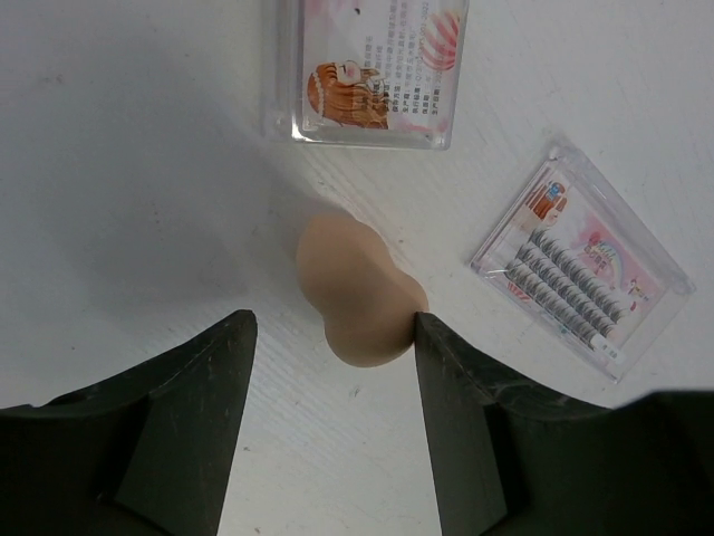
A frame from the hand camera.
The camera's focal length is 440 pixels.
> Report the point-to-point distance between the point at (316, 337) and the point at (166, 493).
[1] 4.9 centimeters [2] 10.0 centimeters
2
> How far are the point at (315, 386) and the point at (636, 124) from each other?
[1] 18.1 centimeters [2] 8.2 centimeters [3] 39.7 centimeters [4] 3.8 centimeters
1
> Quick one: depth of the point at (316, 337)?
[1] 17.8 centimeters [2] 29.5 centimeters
1
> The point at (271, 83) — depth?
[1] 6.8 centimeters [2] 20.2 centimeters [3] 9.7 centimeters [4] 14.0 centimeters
4
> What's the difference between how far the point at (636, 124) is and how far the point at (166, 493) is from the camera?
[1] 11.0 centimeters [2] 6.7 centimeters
1
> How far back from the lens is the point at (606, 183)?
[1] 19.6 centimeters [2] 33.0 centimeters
1
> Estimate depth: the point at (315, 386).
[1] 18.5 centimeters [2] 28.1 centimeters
1
